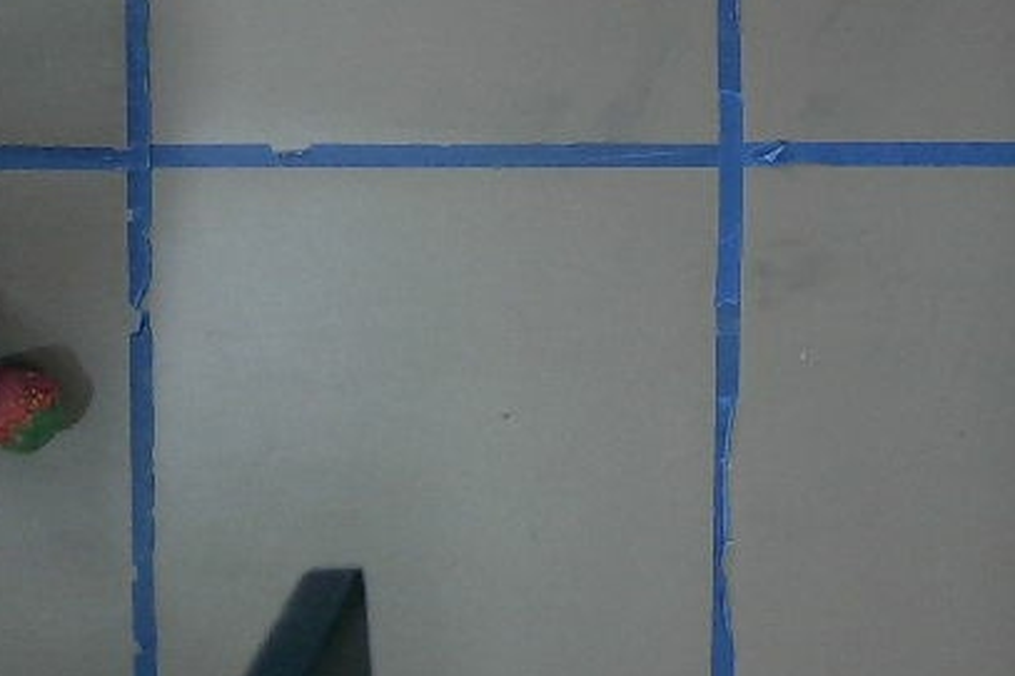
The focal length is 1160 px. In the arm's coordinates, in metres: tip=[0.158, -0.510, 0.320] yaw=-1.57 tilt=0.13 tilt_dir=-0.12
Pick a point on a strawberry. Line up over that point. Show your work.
Strawberry: at (18, 410)
Spot straight below the gripper: (652, 326)
Gap right in the image ≈ -0.249 m
Gap up in the image ≈ -0.025 m
Image right, in the arm's axes = (cos(yaw), sin(yaw)) = (cos(-1.57), sin(-1.57)) = (0.001, -1.000)
Image up, in the arm's axes = (-sin(yaw), cos(yaw)) = (1.000, 0.001)
Move = gap right · image right + gap up · image up = -0.249 · (0.001, -1.000) + (-0.025) · (1.000, 0.001) = (-0.025, 0.249) m
Goal = tip + move = (0.158, -0.510) + (-0.025, 0.249) = (0.133, -0.261) m
Distance to move = √((-0.025)² + 0.249²) = 0.250 m
Lined up before the move (within 0.02 m)? 0.250 ≥ 0.02, so no
